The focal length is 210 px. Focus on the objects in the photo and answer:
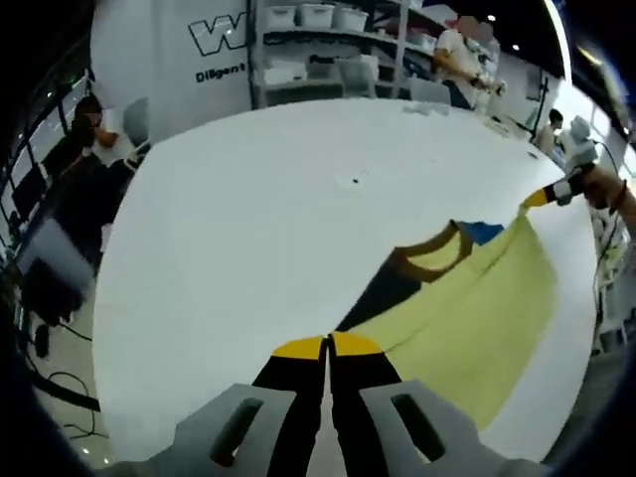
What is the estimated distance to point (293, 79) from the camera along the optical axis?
1588 mm

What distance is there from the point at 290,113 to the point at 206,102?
1820 millimetres

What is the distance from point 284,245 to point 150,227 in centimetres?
24.9

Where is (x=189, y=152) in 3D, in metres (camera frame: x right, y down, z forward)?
(-0.354, -0.228, 0.447)

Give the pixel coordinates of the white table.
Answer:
(258, 230)

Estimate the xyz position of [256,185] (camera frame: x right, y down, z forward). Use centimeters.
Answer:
(-10.9, -8.7, 33.1)

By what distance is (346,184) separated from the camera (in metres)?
0.331

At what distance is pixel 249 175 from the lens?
13.85 inches

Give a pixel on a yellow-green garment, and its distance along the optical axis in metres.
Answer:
[477,318], 0.176 metres

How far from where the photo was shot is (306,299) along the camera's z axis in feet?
0.669

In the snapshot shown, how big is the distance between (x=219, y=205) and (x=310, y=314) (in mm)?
222

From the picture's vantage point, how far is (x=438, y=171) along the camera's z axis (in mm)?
379

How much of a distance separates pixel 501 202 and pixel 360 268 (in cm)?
37.2

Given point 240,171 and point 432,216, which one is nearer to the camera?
point 432,216

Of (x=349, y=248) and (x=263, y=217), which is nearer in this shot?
(x=349, y=248)

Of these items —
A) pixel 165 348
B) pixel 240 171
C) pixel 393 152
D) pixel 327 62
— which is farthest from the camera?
pixel 327 62

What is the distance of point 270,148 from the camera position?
422 millimetres

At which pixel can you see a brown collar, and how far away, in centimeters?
[429, 248], 24.1 centimeters

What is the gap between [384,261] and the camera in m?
0.233

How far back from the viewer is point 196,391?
0.132 m
